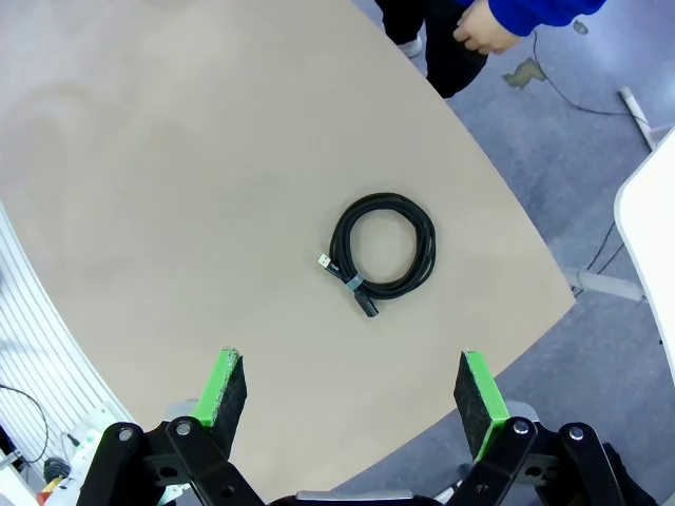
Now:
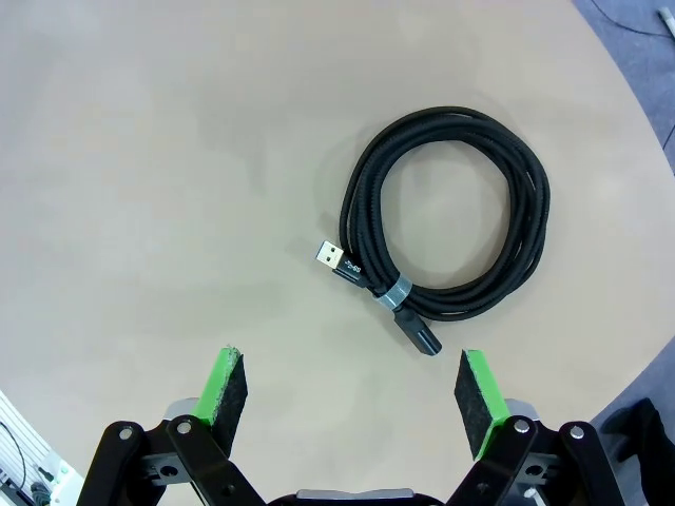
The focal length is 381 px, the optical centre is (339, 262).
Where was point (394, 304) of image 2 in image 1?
[354, 287]
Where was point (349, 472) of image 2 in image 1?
[325, 400]
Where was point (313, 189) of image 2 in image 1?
[318, 228]
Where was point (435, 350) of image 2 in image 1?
[374, 314]
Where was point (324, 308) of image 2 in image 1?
[318, 290]
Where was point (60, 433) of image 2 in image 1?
[125, 376]
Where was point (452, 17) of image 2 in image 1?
[393, 144]
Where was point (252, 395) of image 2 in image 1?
[273, 341]
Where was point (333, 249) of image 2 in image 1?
[326, 258]
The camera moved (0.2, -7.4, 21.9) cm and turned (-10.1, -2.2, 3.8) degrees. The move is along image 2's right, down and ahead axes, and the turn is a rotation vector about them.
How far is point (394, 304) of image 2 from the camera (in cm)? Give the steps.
Match in image 1: (354, 287)
Lens distortion: small
Corrected for the turn = (354, 287) rotated by (10.1, 2.2, -3.8) degrees = (368, 218)
Shift in y = 218 - 304 = -86 px
Pixels from centre = 218 - 262 = -44 px
Depth = (focal length * move down - pixels from centre * move ahead) / shift = (381 * (-7.4) - (-44) * 21.9) / (-86) = (-2819.4 - (-963.6)) / (-86) = -1855.8 / (-86) = 21.6 cm
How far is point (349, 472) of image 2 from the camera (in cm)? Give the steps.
Match in image 1: (325, 400)
Lens distortion: too large to triangulate
Depth by eye ~ 27.1 cm
